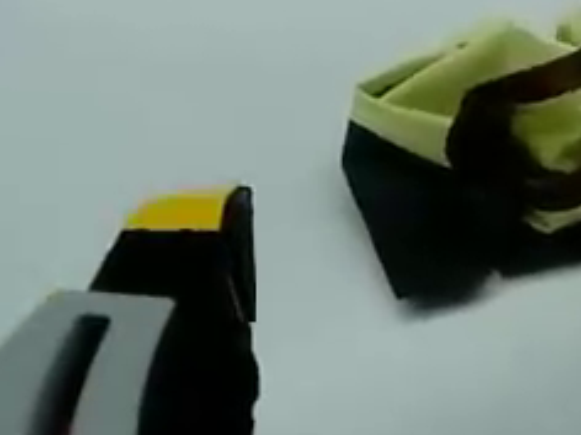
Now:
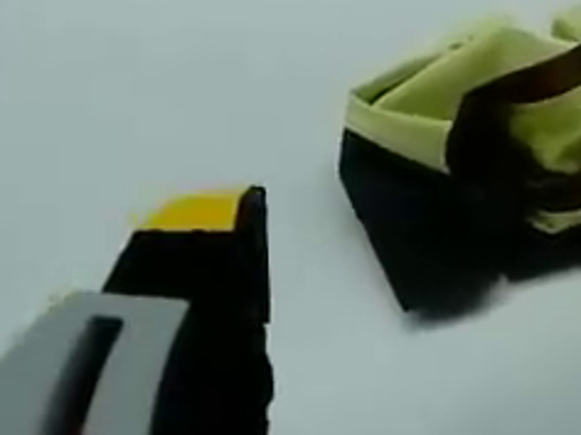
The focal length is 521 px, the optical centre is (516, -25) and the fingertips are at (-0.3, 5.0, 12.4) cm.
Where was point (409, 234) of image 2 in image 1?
[408, 229]
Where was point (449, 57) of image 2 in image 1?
[453, 56]
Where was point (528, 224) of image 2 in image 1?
[524, 223]
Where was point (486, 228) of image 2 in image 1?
[485, 225]
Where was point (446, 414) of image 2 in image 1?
[435, 405]
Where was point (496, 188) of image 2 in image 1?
[494, 189]
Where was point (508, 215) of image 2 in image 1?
[506, 213]
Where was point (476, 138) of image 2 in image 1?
[475, 137]
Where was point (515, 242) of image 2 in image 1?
[512, 239]
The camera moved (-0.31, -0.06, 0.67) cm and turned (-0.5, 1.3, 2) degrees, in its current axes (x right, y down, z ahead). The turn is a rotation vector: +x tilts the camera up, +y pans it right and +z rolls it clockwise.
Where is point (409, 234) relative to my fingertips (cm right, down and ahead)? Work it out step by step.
In image 1: (408, 229)
Lens distortion: too large to triangulate
Depth by eye ≈ 21.6 cm
Right of the camera ≈ -5.0 cm
Down from the camera ≈ 12.1 cm
Offset = (right, down, depth) - fingertips = (-5.0, 12.1, 21.6) - (-0.3, 5.0, 12.4) = (-4.7, 7.1, 9.2) cm
Between the fingers? no
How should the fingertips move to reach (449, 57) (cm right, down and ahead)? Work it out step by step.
In image 1: (453, 56)
Lens distortion: small
Corrected for the turn = (453, 56) rotated by (0.5, -1.3, -2) degrees = (444, 54)
Parallax in x = 444 - 449 = -5 px, too small to triangulate
Depth by eye ≈ 28.4 cm
Right of the camera = (x - centre x) * depth / focal length = (449 - 516) * 28.4 / 521 = -3.7 cm
Down from the camera = (y - centre y) * depth / focal length = (57 - (-25)) * 28.4 / 521 = 4.5 cm
Offset = (right, down, depth) - fingertips = (-3.7, 4.5, 28.4) - (-0.3, 5.0, 12.4) = (-3.4, -0.5, 16.0) cm
Between the fingers? no
